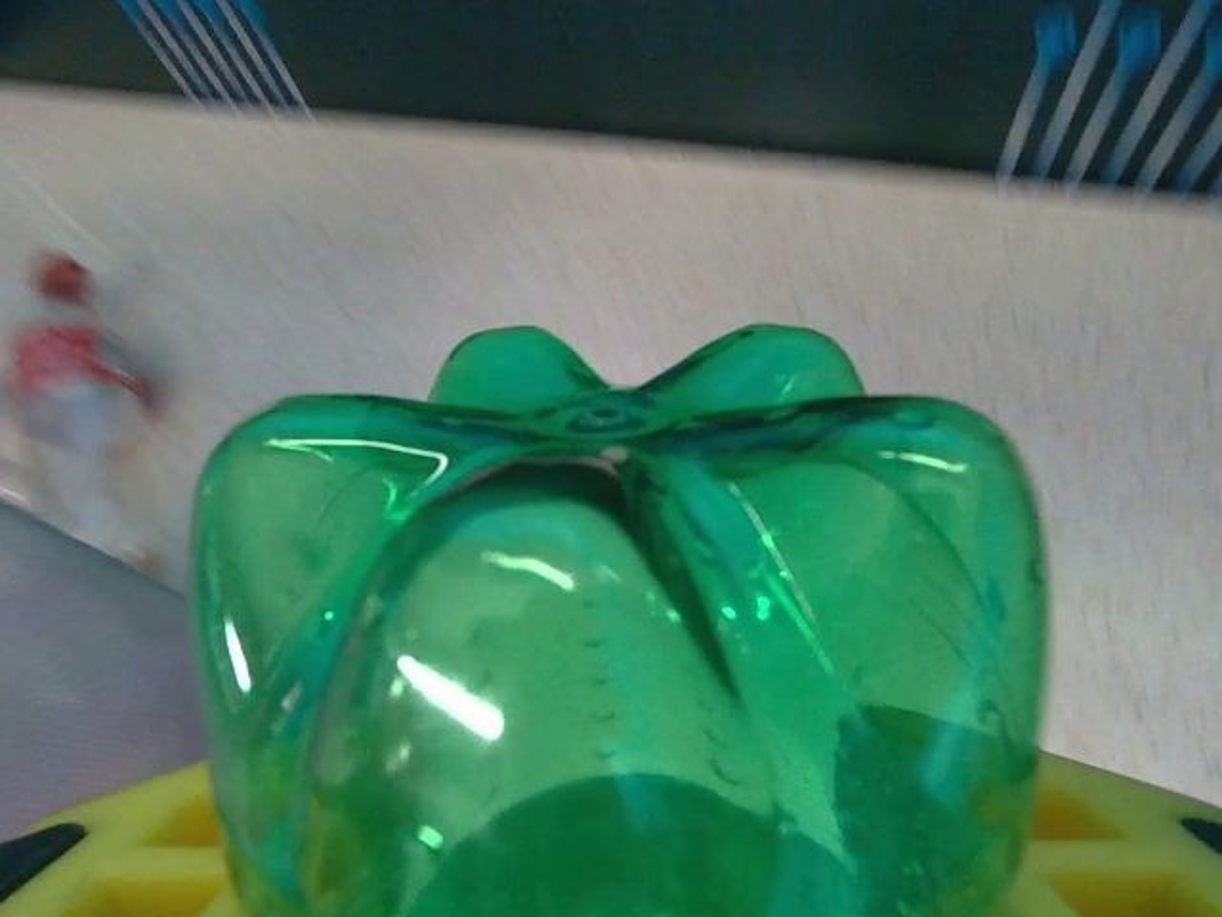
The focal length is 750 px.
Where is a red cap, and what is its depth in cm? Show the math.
Position in the image: (62, 277)
Edges: (55, 300), (69, 257)
Apparent size = √((69 - 55)² + (300 - 257)²) = 45 px
Real size ≈ 3.2 cm
Distance = focal length × real size / apparent size = 750 × 3.2 / 45 = 53.3 cm
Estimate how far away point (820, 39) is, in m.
0.40
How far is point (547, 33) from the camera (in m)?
0.45
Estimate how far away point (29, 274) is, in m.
0.54
